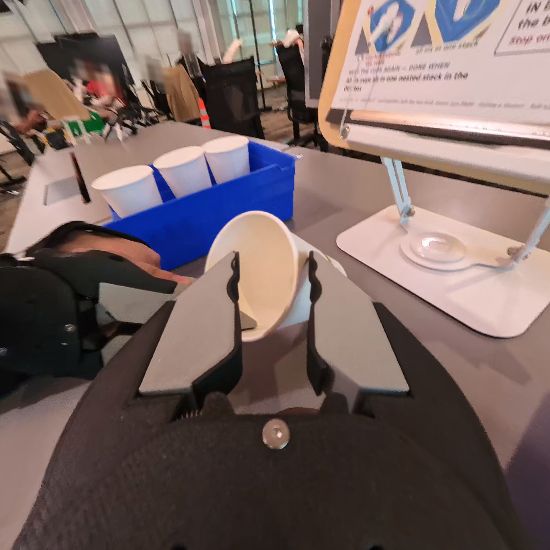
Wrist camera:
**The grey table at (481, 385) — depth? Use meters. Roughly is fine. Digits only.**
0.19

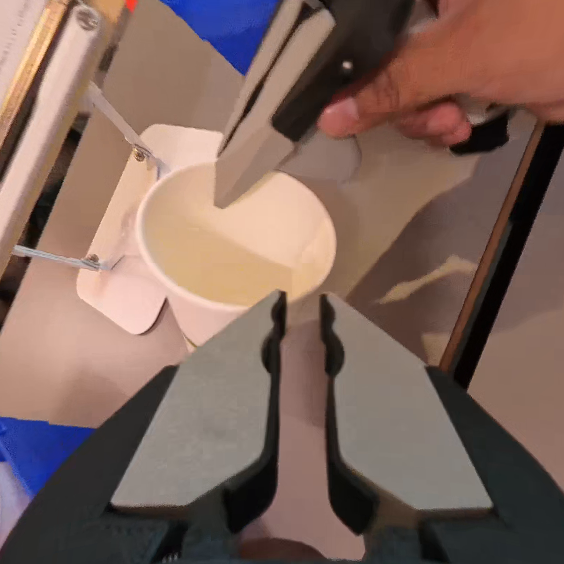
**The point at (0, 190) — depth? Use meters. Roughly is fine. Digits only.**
0.29

